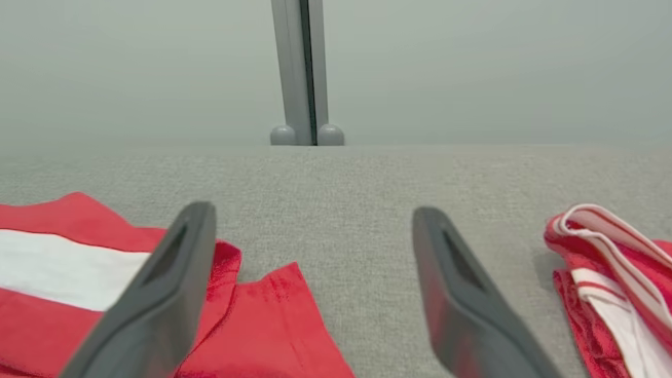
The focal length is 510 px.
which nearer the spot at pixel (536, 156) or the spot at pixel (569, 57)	The spot at pixel (536, 156).
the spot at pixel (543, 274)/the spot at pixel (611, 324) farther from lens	The spot at pixel (543, 274).
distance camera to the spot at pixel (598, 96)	663 millimetres.
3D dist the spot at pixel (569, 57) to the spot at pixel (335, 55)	297 millimetres.
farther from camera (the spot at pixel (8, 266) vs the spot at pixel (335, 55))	The spot at pixel (335, 55).
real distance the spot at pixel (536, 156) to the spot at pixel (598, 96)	322 millimetres.
